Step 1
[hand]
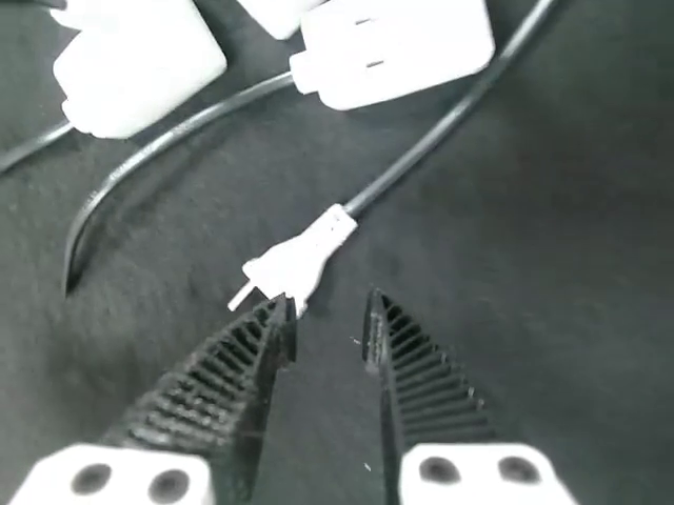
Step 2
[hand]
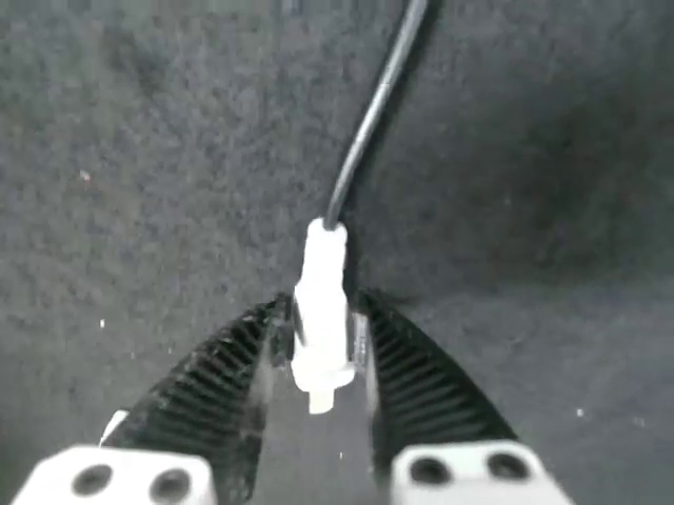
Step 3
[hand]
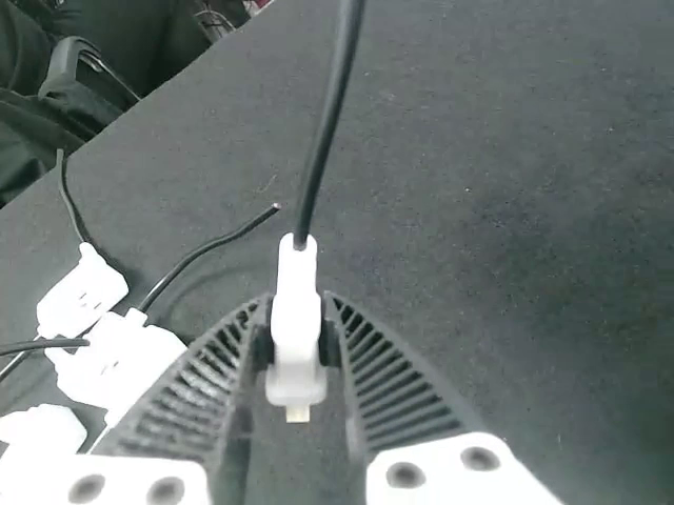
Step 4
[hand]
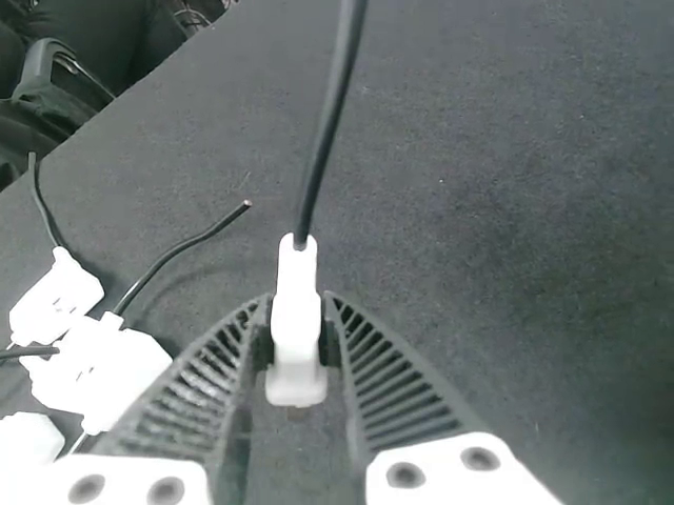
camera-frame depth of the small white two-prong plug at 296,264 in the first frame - 16.5 centimeters
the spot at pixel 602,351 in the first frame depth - 15.8 centimeters
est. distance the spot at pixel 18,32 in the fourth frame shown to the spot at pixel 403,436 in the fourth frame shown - 99.9 centimeters
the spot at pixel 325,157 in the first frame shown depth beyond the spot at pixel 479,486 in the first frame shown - 8.7 centimeters
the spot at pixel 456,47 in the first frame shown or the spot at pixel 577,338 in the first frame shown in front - the spot at pixel 456,47 in the first frame shown
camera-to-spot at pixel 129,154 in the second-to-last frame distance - 36.9 centimeters
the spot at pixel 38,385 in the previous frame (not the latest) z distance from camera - 30.4 centimeters
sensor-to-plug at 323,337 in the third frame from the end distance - 12.1 centimeters
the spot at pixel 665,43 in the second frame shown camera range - 8.0 centimeters
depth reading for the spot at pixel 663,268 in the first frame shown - 14.8 centimeters
